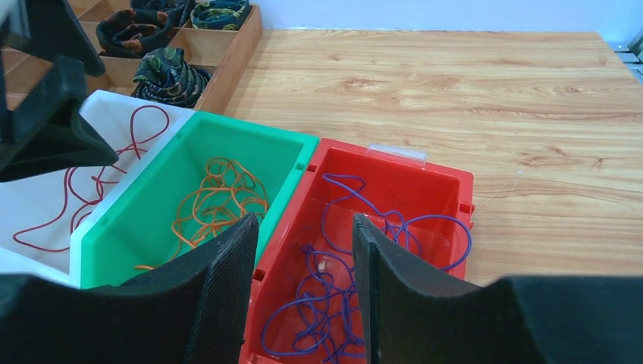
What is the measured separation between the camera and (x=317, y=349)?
0.231 meters

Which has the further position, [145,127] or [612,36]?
[612,36]

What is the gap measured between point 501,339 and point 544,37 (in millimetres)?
609

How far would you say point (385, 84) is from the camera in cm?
43.8

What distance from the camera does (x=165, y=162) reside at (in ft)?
0.856

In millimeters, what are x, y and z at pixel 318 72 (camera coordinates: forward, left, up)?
(465, 1, 153)

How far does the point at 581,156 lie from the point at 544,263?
14.9cm

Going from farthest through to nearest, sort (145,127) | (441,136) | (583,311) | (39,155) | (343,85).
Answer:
(343,85), (441,136), (145,127), (39,155), (583,311)

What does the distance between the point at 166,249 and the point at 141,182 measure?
6.9cm

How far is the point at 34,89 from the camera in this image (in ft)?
0.525

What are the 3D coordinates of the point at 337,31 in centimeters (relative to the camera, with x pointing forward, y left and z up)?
(53.4, -3.2, 24.4)

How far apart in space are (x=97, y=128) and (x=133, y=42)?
0.142m

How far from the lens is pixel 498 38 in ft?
1.635

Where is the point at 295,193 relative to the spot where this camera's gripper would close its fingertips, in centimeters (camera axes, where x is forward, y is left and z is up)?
(8.4, 1.1, 1.0)

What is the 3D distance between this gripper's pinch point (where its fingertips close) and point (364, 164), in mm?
121

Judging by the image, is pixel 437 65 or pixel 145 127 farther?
pixel 437 65

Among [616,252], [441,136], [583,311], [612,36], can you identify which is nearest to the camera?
[583,311]

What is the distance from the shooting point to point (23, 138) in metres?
0.166

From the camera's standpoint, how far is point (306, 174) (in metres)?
0.244

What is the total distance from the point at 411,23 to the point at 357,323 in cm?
46.8

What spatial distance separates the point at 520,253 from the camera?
279mm

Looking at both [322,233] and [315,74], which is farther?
[315,74]

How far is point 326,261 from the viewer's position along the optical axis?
277 millimetres

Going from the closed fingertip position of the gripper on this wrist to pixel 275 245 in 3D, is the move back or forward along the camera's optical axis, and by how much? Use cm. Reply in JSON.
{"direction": "forward", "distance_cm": 5.8}

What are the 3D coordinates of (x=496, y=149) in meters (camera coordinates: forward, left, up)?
(0.356, -0.195, 0.033)

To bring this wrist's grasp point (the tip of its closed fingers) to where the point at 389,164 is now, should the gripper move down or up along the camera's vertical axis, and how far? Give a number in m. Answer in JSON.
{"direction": "up", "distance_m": 0.031}

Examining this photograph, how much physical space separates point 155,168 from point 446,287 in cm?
24.4
